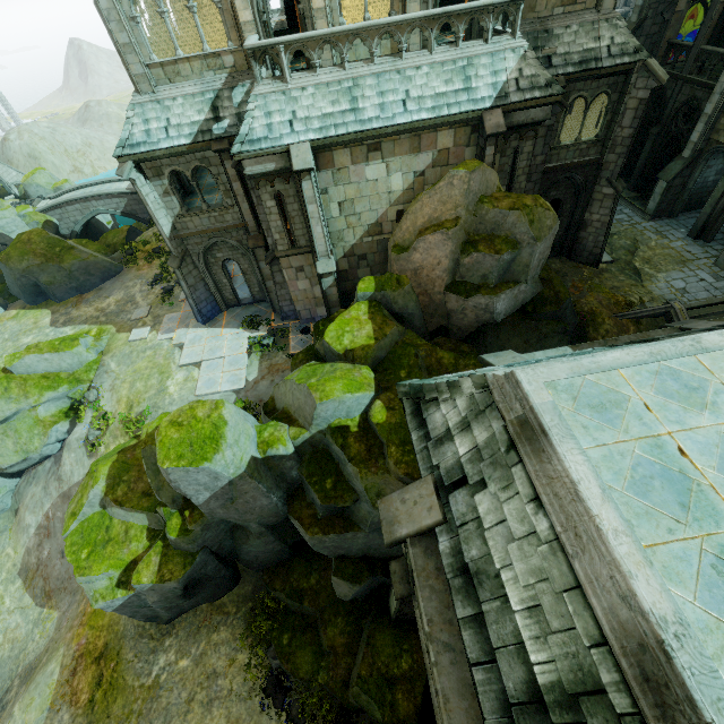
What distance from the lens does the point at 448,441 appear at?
5.45 m

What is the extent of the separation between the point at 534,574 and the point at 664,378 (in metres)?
2.84

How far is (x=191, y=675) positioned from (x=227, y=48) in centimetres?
2276

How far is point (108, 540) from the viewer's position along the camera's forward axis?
1202 centimetres

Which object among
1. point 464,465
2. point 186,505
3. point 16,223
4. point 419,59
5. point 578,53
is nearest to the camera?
point 464,465

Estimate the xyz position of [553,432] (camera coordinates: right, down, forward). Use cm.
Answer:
(217, 80, 411)

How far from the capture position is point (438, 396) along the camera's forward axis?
19.5ft

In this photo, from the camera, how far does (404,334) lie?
13070mm

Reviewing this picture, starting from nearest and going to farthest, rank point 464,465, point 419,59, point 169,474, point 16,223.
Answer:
point 464,465
point 169,474
point 419,59
point 16,223

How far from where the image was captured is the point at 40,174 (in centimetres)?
3738

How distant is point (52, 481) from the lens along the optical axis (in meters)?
18.3

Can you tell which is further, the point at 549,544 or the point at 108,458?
the point at 108,458

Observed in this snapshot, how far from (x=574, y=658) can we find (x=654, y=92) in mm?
31882

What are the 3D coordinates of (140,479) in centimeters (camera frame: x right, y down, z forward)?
(-762, 403, 1247)

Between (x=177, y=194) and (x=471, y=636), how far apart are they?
59.9 ft

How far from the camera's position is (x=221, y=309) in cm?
2048

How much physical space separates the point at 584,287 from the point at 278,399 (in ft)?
55.3

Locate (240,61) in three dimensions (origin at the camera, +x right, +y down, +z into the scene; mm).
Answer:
(-4585, -11324, 13648)

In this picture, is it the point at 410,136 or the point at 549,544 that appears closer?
the point at 549,544

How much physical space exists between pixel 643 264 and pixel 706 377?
20.7 meters

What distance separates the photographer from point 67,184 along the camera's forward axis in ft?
125

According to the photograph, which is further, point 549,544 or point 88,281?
point 88,281

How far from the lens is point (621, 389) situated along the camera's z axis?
173 inches
